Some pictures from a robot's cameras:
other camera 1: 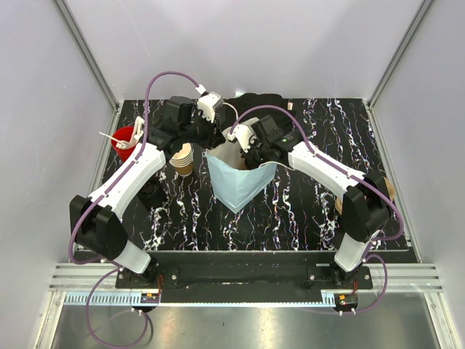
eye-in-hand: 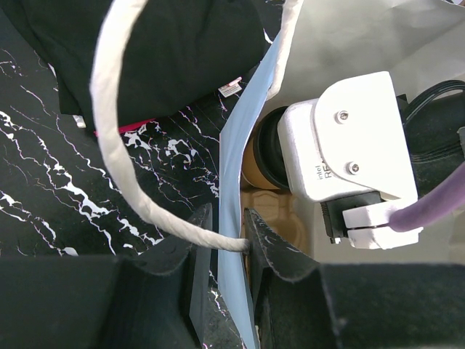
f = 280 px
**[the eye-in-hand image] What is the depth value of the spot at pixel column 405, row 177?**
0.104 m

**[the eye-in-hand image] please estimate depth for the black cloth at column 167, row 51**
0.349 m

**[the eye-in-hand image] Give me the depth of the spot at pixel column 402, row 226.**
0.093 m

